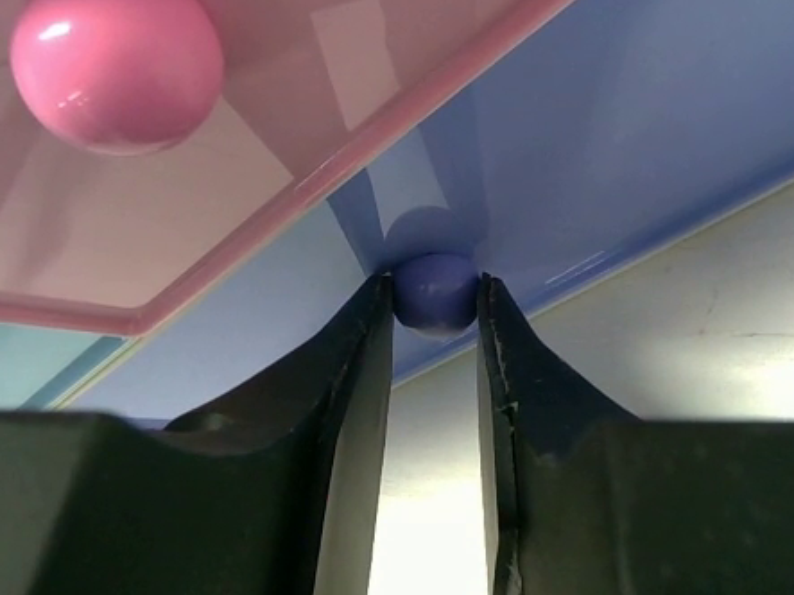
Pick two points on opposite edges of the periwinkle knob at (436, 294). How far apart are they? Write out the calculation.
True size ≈ 1.7 cm
Endpoints: (436, 253), (436, 336)
Size in the image = 336 - 253 = 83 px
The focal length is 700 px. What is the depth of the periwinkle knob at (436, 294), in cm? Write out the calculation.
Distance = focal length · true size / size in the image = 700 · 1.7 / 83 = 14.3 cm
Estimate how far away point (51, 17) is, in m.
0.07
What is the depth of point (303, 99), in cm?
10.4
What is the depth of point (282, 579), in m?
0.06
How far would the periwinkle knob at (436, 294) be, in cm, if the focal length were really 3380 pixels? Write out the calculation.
Distance = focal length · true size / size in the image = 3380 · 1.7 / 83 = 69.2 cm
